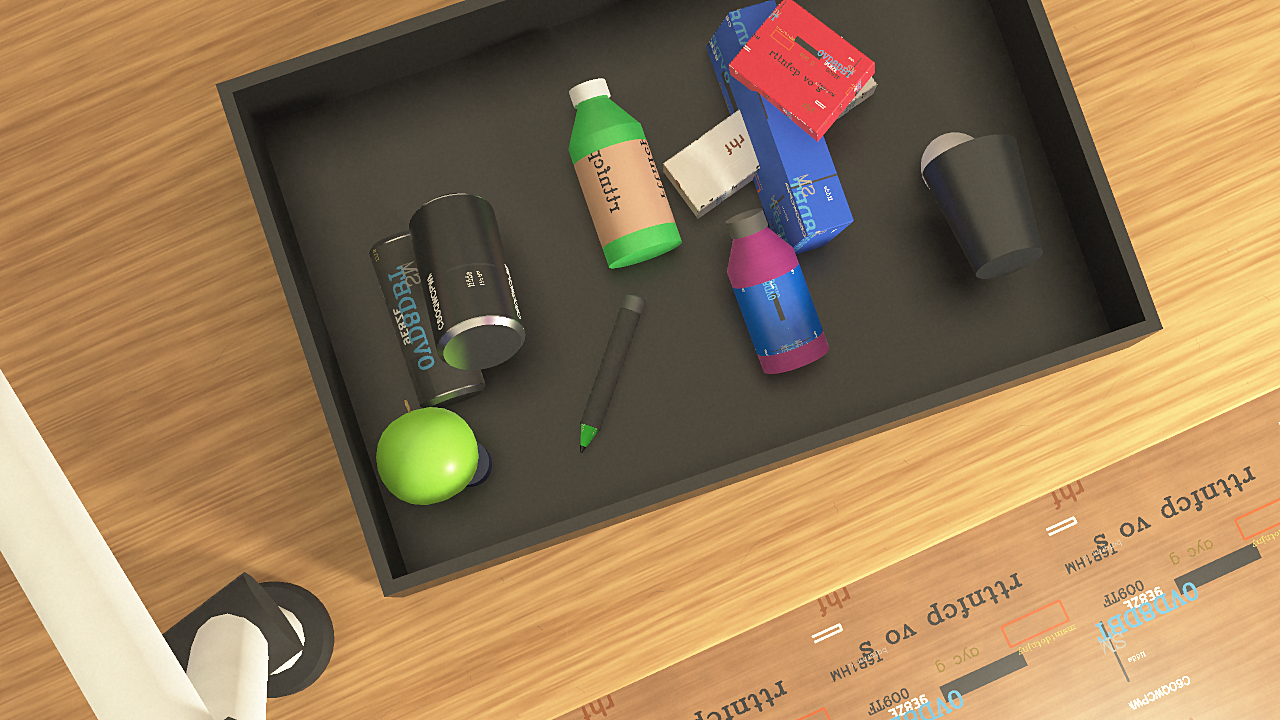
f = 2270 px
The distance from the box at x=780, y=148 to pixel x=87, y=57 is 1.8 feet.
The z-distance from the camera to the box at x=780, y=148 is 5.6 feet.
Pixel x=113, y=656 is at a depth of 3.9 feet.
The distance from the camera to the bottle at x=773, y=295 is 5.6 feet.
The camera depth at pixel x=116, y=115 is 5.9 feet.
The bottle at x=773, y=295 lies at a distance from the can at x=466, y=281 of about 0.8 feet.
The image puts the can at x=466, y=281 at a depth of 5.4 feet.
